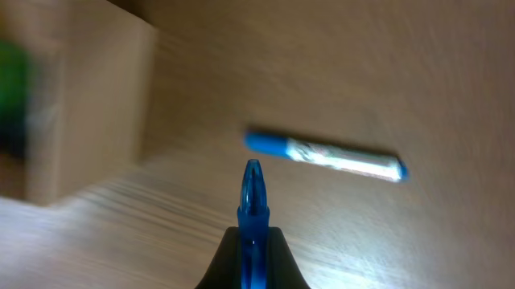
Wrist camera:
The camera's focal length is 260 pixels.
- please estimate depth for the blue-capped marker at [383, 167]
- 22.1 centimetres
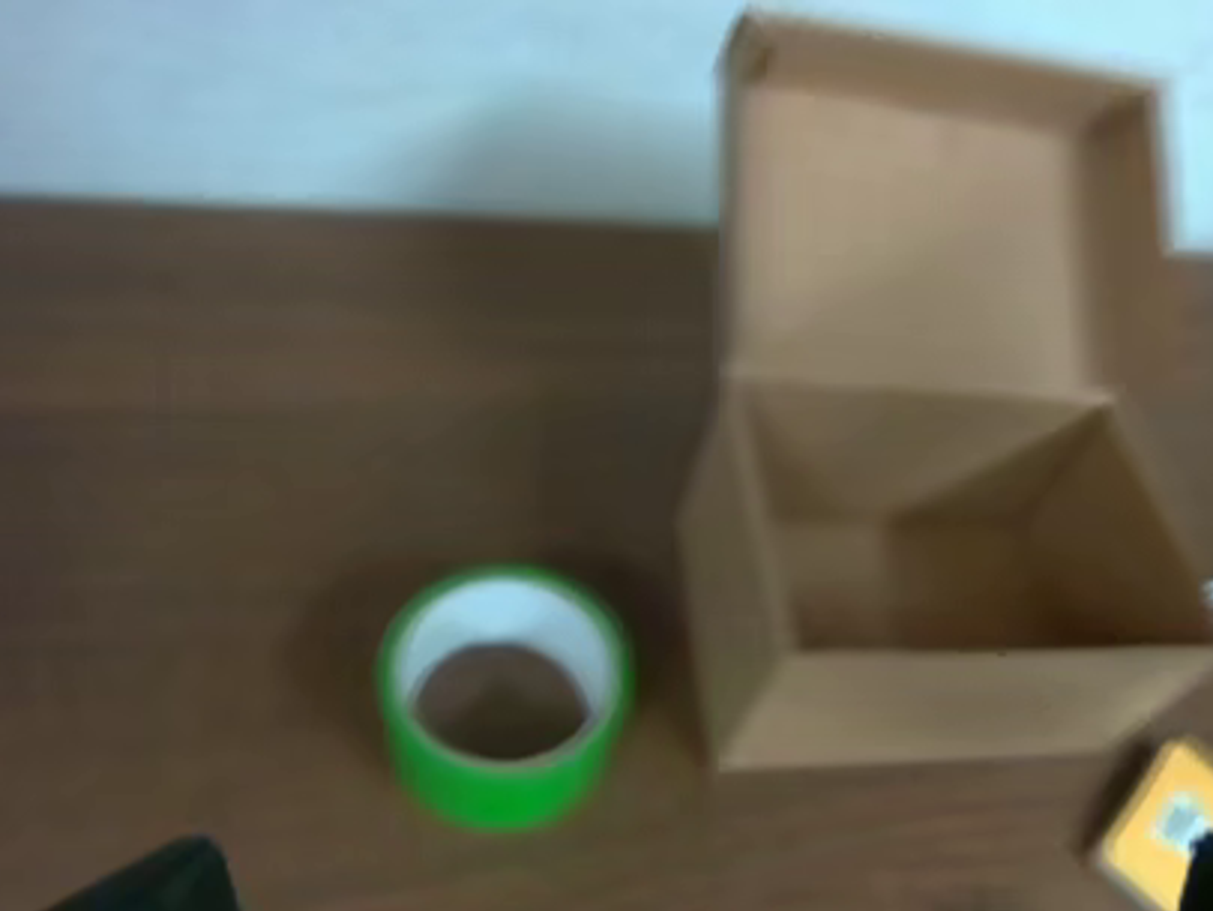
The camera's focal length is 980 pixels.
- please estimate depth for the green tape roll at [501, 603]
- 39.3 centimetres
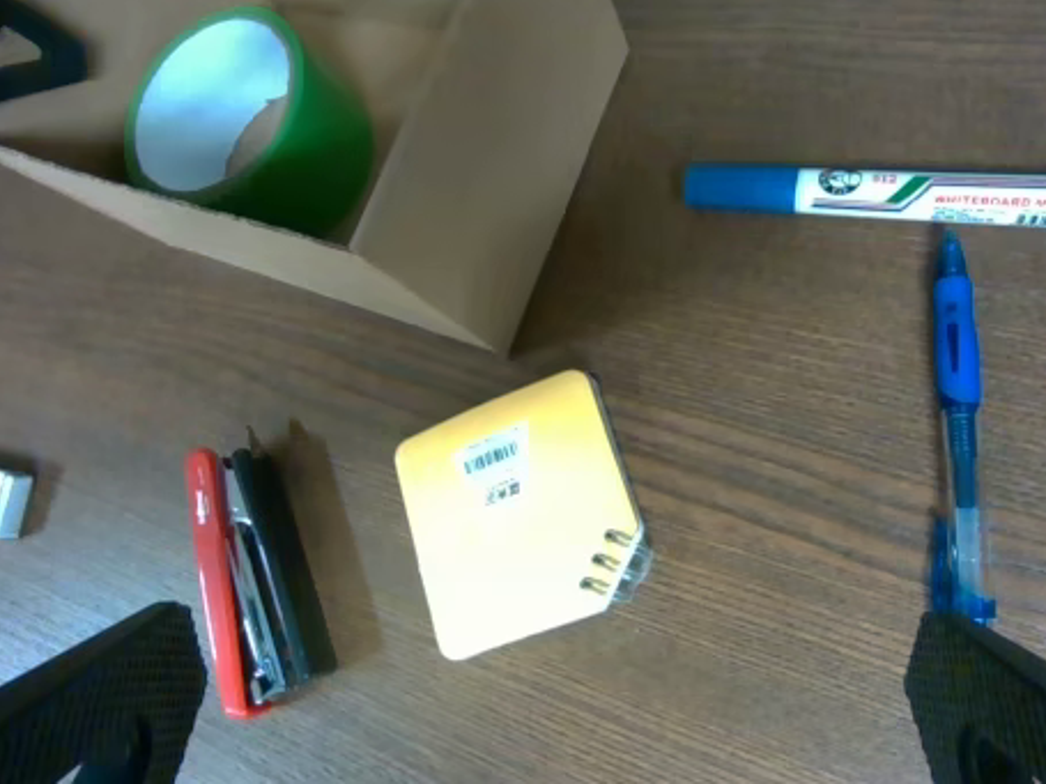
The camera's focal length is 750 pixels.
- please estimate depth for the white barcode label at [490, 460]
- 26.0 centimetres
